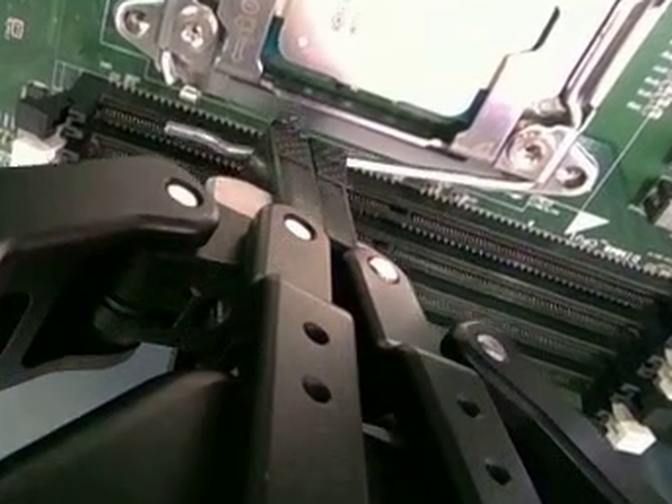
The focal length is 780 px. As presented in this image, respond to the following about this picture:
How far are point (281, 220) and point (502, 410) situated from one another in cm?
4.1

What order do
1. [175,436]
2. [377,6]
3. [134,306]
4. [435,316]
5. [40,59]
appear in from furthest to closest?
[435,316]
[40,59]
[377,6]
[134,306]
[175,436]

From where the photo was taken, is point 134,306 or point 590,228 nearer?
point 134,306

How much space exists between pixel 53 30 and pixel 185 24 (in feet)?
0.102

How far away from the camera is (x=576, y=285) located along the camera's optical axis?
0.594 feet

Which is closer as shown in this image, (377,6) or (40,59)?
(377,6)

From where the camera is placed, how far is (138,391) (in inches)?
3.23

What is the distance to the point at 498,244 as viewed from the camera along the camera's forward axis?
17.7cm

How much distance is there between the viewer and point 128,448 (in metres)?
0.073

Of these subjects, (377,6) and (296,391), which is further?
(377,6)

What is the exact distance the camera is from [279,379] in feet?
0.267

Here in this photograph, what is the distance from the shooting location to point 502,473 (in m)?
0.089

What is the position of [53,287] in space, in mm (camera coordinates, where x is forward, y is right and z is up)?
(93, -35, -4)

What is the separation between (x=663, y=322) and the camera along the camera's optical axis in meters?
0.179

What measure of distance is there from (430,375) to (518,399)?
0.068 feet

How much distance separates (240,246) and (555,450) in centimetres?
5.1

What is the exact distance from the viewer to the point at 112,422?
0.075 m

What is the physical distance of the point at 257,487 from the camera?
6.8 cm

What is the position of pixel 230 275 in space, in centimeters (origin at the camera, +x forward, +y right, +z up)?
(11.0, -1.5, -0.3)

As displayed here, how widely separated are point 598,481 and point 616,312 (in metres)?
0.087

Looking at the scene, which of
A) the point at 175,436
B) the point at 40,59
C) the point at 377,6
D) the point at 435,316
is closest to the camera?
the point at 175,436

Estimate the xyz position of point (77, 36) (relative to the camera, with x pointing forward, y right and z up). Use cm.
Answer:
(15.5, -5.4, 4.5)
